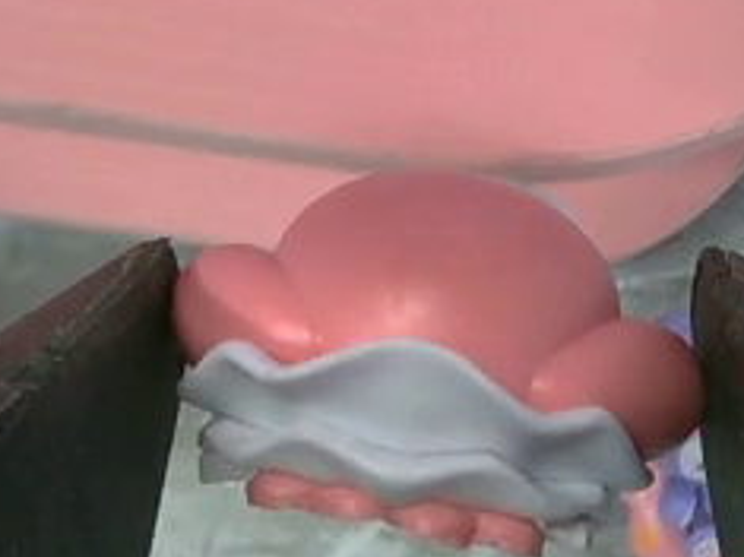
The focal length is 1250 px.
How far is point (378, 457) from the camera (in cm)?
12.3
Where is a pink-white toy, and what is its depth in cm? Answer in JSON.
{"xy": [432, 368], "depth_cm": 12.1}
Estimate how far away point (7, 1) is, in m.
0.177
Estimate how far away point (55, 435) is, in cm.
10.5
